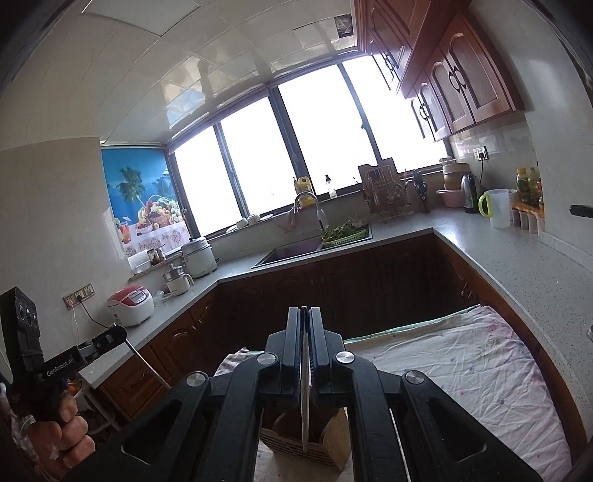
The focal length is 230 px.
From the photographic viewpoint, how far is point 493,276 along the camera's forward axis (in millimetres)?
476

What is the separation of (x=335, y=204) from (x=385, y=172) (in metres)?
0.466

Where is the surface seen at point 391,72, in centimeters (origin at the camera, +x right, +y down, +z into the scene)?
(60.0, -121.0, 107.2)

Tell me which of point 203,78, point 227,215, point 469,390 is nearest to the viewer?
point 469,390

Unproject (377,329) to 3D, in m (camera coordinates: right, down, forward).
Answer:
(0.491, 0.481, 1.359)

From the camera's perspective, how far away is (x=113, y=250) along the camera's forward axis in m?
1.285

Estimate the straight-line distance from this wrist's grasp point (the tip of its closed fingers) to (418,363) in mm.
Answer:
424

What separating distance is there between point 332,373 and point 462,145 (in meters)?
1.908

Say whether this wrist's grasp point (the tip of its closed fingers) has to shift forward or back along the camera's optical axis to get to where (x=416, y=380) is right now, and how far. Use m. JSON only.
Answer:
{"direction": "back", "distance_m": 0.066}

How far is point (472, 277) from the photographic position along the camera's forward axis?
646 millimetres

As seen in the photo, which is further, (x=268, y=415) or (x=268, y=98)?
(x=268, y=98)

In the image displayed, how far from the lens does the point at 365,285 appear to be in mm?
1281

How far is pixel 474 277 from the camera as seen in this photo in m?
0.625

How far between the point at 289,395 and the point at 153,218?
2278 millimetres

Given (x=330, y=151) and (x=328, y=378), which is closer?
(x=328, y=378)

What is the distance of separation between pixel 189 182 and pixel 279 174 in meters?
1.069

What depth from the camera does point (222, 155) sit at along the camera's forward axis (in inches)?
79.68

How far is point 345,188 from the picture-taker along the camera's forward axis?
177.6 centimetres

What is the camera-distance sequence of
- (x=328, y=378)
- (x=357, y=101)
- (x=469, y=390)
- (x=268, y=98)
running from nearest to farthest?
(x=328, y=378) < (x=469, y=390) < (x=357, y=101) < (x=268, y=98)

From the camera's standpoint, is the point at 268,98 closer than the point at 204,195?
Yes

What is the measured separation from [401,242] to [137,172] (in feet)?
7.527

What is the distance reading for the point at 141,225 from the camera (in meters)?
1.663

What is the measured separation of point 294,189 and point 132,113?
5.307 feet

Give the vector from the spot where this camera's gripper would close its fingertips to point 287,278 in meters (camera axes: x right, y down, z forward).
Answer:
(-0.087, 0.108, 1.264)

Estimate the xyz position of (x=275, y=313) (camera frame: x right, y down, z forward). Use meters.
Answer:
(-0.178, 0.402, 1.510)

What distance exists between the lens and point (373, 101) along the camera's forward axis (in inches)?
61.21

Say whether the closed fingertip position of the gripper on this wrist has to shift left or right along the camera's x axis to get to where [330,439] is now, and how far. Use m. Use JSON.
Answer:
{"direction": "right", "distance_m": 0.036}
